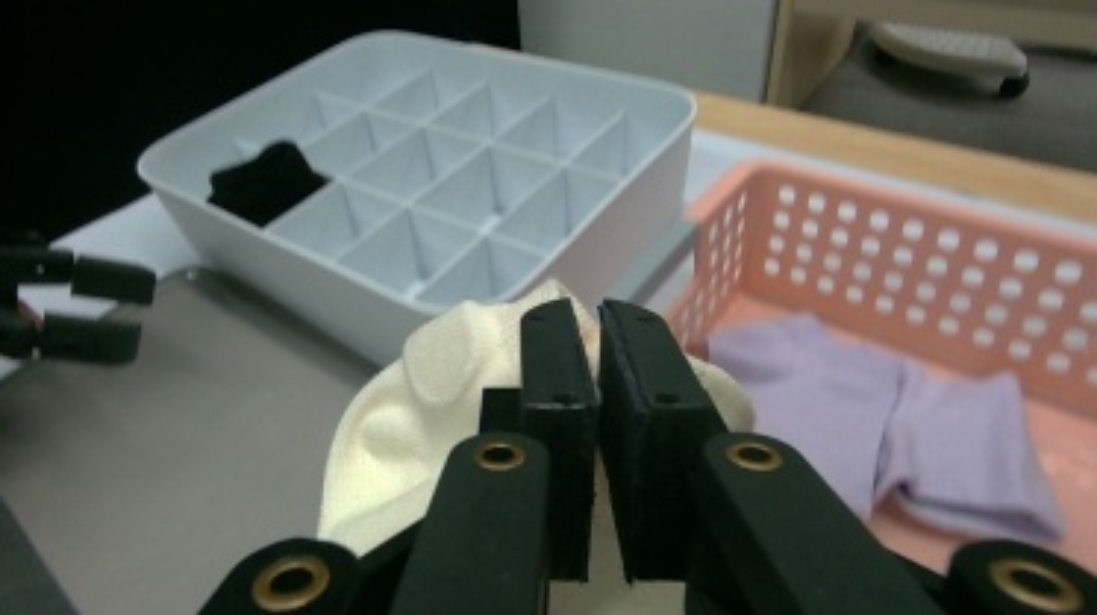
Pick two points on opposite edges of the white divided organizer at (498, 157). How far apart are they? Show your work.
True size ≈ 33.5 cm
Edge pixels: (198, 249), (696, 107)
Size in pixels = √((696 − 198)² + (249 − 107)²) = 518 px
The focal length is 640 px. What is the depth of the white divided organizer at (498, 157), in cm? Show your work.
Distance from the camera = focal length × true size ÷ size in pixels = 640 × 33.5 ÷ 518 = 41.4 cm
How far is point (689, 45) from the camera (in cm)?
155.1
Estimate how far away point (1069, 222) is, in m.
0.41
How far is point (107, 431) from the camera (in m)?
0.35
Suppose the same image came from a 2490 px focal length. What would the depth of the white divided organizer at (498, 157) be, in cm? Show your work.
Distance from the camera = focal length × true size ÷ size in pixels = 2490 × 33.5 ÷ 518 = 161.0 cm
